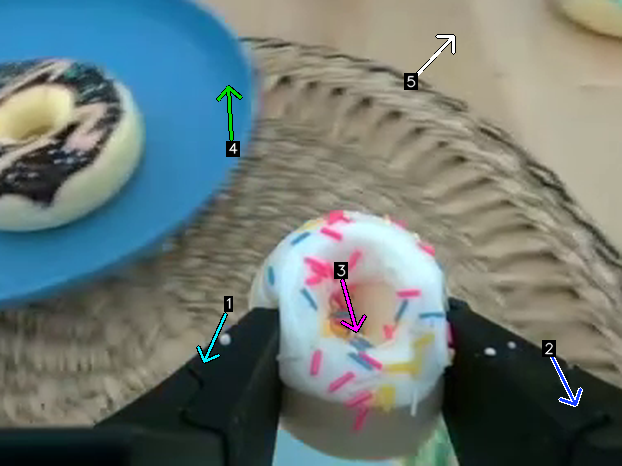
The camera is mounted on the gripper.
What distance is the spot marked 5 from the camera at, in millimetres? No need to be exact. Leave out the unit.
329
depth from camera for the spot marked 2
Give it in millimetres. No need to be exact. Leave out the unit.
64
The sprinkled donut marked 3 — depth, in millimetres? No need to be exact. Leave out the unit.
97
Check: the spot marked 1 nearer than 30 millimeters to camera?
Nope.
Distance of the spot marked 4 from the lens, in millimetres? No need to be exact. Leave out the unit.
235
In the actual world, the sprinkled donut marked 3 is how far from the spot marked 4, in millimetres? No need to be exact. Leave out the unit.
166
